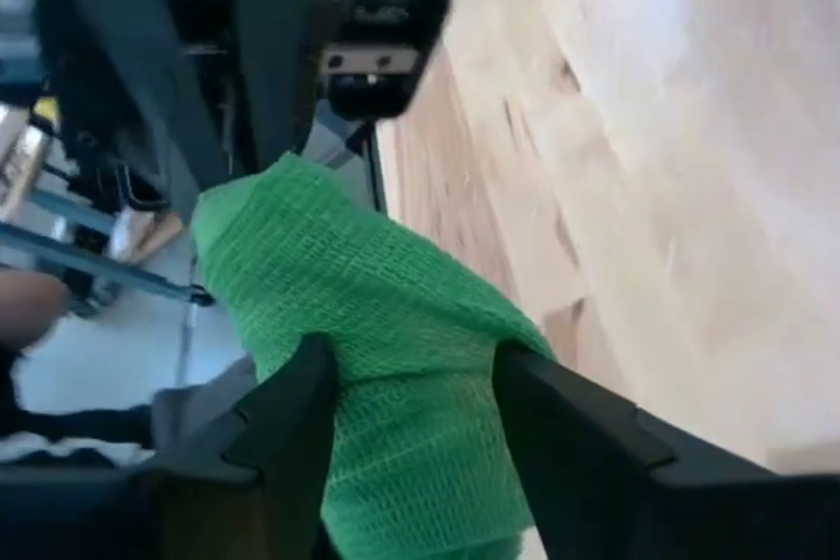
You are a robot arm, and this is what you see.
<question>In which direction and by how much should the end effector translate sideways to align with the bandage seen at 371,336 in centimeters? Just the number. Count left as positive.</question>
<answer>1.2</answer>
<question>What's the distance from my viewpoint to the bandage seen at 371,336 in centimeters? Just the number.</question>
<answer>10.3</answer>
